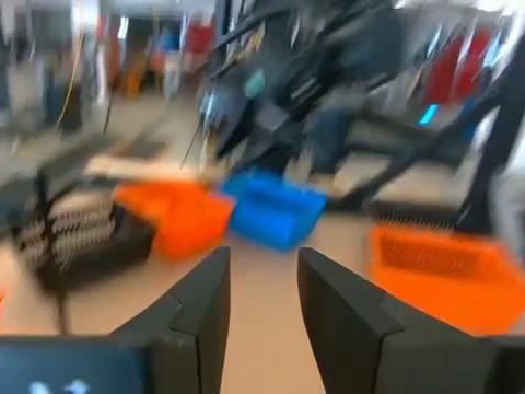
Q1. If the left and right halves of the photo were swapped, would the orange basket near (471, 288) end up in the right half?
A1. no

Q2. After a pan to centre the black basket near (94, 226) that goes twice as far as needed, on which side of centre does the black basket near (94, 226) end up, right or left?
A2. right

